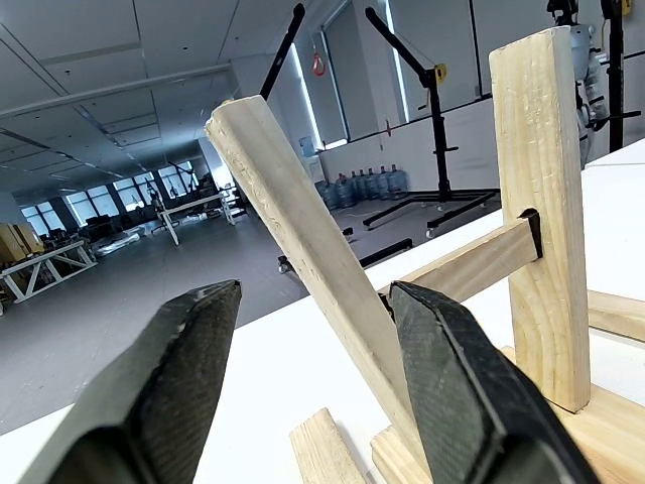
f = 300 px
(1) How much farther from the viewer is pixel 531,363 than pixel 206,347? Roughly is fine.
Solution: By about 13 centimeters.
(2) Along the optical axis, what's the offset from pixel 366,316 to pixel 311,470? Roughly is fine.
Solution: The gap is 8 centimeters.
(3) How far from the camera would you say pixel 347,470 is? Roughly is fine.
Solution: 20 centimeters.
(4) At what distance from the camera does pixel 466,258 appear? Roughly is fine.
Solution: It's 16 centimeters away.
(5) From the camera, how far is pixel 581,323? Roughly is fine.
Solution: Depth: 18 centimeters.
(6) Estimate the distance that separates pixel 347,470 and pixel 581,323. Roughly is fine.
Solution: About 17 centimeters, straight-line.
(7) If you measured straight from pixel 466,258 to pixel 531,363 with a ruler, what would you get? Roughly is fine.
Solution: Looks like 10 centimeters.
